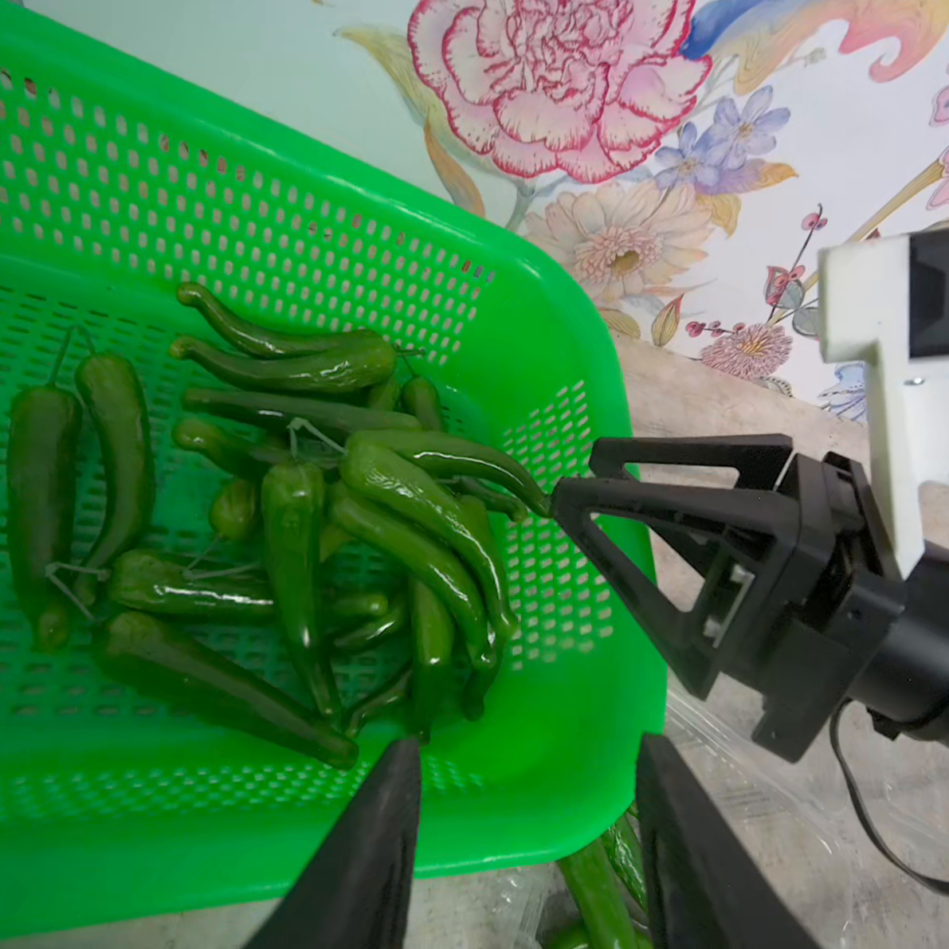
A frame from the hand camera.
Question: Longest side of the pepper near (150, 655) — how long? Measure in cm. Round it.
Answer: 10 centimetres.

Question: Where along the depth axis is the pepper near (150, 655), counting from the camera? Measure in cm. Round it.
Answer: 19 centimetres.

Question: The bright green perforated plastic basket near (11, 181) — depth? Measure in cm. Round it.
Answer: 23 centimetres.

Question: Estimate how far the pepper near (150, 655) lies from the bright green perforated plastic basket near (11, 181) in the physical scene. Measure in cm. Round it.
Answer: 20 centimetres.

